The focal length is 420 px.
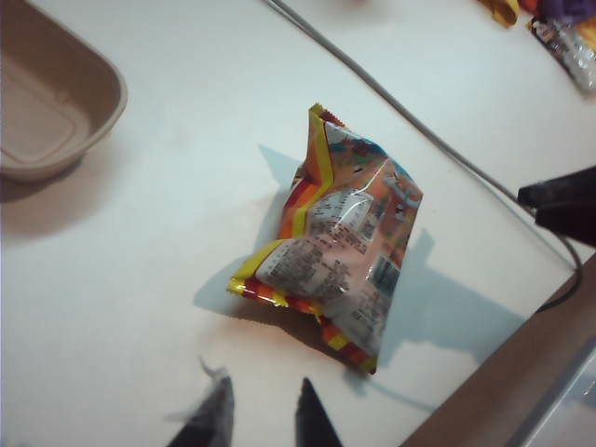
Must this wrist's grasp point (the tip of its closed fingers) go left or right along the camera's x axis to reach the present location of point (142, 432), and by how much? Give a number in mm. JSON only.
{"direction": "left", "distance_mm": 91}

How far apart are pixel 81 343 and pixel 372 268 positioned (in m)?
0.199

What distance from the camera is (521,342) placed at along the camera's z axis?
1.422 ft

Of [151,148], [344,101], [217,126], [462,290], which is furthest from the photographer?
[344,101]

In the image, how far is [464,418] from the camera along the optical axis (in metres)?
0.365

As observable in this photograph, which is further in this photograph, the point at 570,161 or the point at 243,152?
the point at 570,161

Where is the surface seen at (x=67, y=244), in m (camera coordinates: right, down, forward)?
(-0.161, 0.013, 0.286)

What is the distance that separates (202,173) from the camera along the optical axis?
35.3 centimetres

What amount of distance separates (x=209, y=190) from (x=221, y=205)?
16 millimetres

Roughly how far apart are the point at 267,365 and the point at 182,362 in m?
0.061

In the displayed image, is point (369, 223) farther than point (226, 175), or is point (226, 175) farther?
point (226, 175)

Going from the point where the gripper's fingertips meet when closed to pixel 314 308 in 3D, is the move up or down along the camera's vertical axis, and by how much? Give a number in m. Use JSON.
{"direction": "down", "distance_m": 0.023}

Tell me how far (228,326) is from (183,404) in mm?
59

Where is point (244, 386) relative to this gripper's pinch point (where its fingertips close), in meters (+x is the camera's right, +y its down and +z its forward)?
(-0.034, 0.076, 0.203)

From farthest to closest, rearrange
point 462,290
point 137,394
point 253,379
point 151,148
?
point 462,290, point 151,148, point 253,379, point 137,394

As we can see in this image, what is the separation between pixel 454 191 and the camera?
1.600 ft

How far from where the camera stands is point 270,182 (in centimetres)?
38.0

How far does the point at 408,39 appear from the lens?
57.7 cm

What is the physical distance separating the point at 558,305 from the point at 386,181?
0.999 ft

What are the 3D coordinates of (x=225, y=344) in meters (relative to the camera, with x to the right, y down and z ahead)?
(-0.058, 0.086, 0.304)

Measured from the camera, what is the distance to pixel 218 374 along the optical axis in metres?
0.294

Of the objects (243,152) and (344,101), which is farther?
(344,101)

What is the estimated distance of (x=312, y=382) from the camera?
32.0 cm

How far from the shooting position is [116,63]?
361mm

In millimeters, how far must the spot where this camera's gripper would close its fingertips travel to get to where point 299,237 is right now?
204

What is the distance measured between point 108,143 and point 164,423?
20.8 cm

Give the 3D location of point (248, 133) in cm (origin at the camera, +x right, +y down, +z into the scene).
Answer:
(-5.4, -8.4, 39.1)
